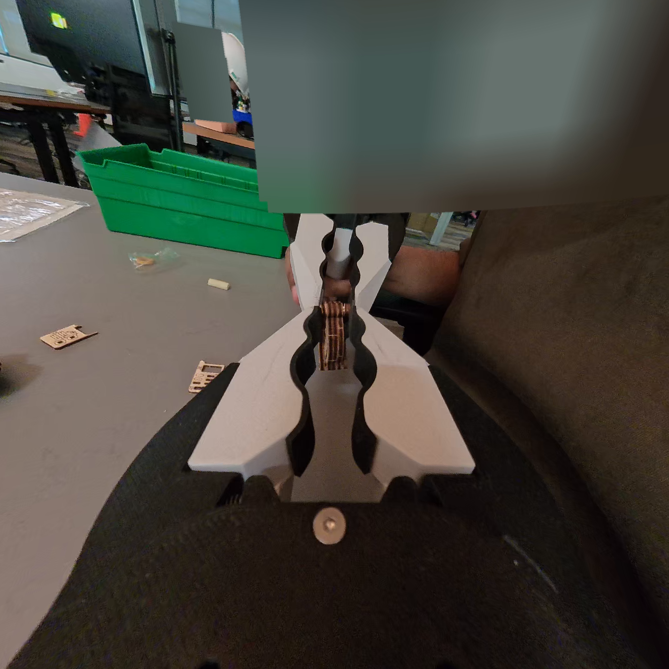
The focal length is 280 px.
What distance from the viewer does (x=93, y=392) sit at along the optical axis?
0.695ft

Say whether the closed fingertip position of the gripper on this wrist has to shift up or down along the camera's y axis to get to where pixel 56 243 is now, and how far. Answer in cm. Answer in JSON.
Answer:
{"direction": "up", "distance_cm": 10.6}

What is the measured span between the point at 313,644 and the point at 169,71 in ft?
4.779

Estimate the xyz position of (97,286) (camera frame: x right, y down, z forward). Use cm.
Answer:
(-26.8, -5.4, 31.7)

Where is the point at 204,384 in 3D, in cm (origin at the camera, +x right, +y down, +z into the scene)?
(-11.0, 4.2, 23.7)

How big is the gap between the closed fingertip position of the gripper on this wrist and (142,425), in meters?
0.164

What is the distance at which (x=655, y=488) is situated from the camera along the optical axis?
0.366 feet

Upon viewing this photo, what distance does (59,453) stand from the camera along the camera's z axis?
0.174m

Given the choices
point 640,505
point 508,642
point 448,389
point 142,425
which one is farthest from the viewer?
point 142,425

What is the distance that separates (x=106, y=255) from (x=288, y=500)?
39.9 cm

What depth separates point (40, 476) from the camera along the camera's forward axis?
16.2 centimetres

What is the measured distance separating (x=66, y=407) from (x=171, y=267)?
242 millimetres

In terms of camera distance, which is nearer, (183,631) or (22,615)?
(183,631)

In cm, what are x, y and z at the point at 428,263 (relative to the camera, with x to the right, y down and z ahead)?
(12.2, -9.2, 36.4)

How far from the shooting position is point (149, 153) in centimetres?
53.4

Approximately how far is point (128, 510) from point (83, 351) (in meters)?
0.254

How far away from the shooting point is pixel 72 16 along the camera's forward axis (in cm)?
373.7

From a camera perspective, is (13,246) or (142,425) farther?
(13,246)

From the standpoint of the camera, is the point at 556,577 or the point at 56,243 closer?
the point at 556,577

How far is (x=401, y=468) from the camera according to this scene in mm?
66

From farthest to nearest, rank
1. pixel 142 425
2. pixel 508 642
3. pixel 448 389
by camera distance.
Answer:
pixel 142 425 → pixel 448 389 → pixel 508 642

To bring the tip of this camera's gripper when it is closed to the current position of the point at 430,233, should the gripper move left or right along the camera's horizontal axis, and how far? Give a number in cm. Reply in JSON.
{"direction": "right", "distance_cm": 137.8}

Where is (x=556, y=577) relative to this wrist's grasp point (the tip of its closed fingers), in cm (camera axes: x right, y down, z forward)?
(3.7, 5.5, -10.5)

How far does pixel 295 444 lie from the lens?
0.070 metres

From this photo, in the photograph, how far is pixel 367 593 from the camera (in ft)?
0.140

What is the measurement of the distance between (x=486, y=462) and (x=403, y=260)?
323mm

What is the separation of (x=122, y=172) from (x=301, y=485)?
0.460 m
